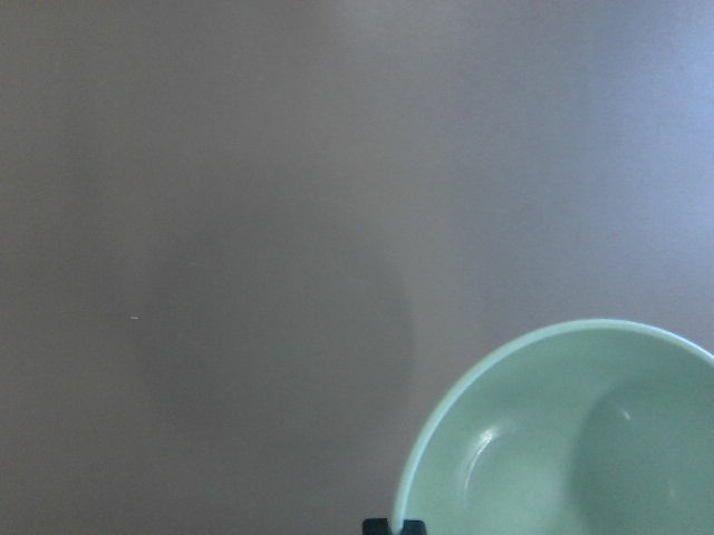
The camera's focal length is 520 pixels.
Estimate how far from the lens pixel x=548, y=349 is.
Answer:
About 18.8 cm.
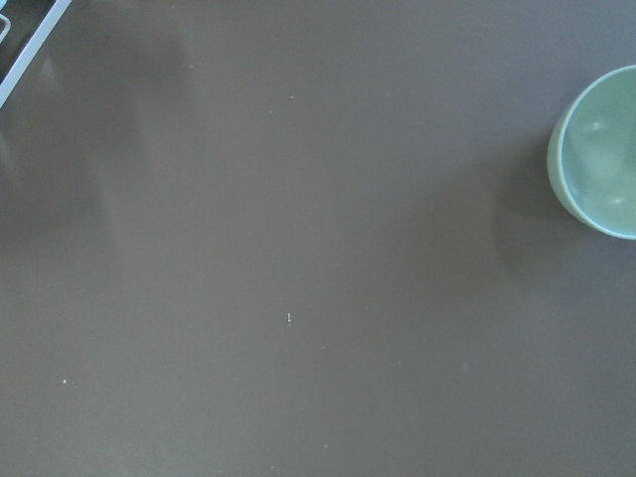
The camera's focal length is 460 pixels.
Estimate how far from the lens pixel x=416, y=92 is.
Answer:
About 40.4 cm.
